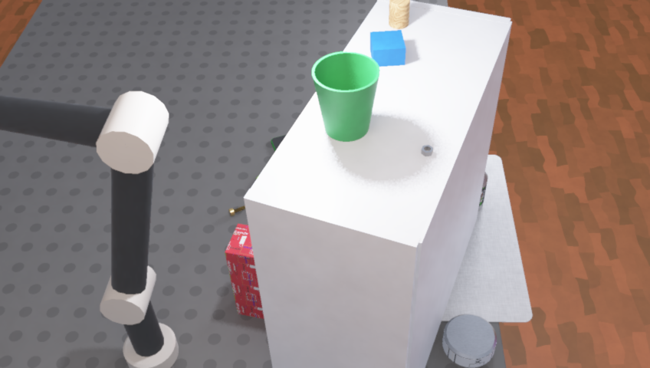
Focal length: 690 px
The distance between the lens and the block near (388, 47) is 944 millimetres.
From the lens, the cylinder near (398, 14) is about 1008 millimetres away.
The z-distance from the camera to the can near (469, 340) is 1116 millimetres.
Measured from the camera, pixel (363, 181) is 805 millimetres away.
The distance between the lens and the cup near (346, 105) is 802 millimetres.
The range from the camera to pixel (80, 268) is 1293 millimetres.
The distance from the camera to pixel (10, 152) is 1530 millimetres.
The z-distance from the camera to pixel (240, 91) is 1658 millimetres.
